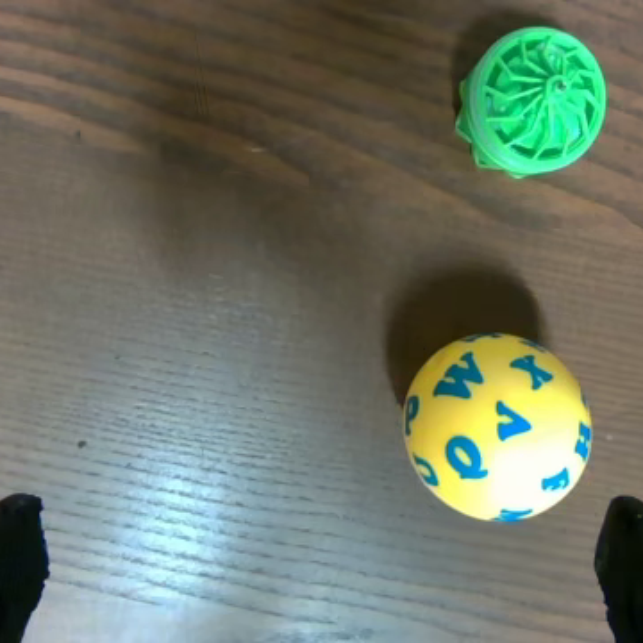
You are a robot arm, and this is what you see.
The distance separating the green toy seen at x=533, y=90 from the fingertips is 7in.
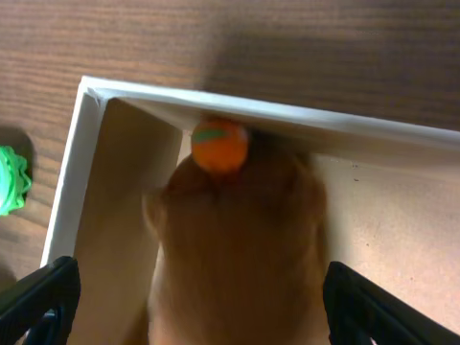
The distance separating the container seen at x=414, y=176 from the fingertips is 5in.
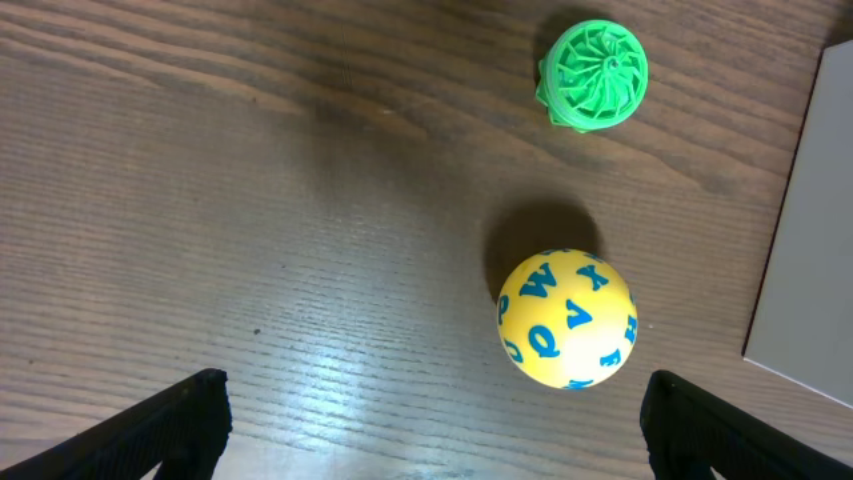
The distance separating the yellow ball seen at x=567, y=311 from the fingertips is 4in.
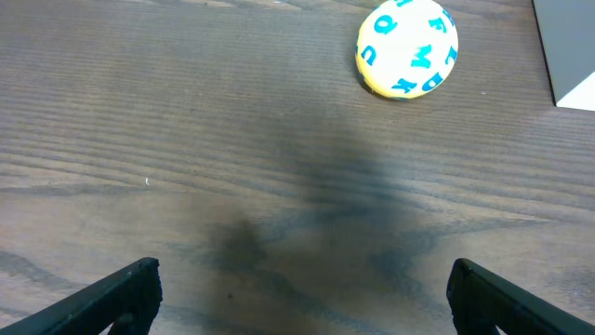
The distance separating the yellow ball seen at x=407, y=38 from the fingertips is 6in.
